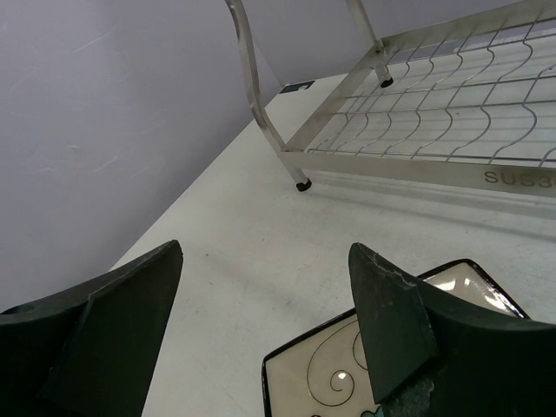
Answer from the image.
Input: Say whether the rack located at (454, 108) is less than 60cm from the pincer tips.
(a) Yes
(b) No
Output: (a) Yes
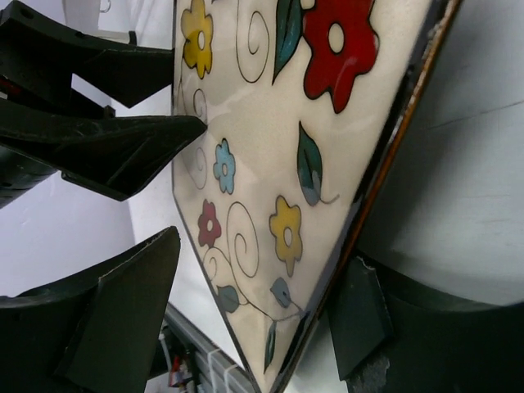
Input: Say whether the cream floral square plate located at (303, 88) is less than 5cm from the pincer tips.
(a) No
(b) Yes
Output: (a) No
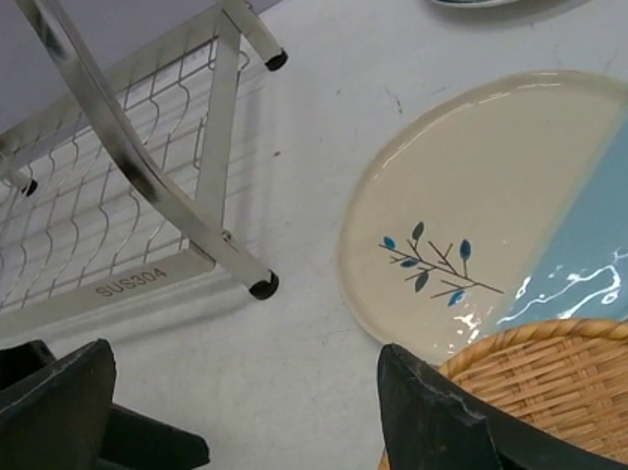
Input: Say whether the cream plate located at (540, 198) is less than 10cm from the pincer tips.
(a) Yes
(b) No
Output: (b) No
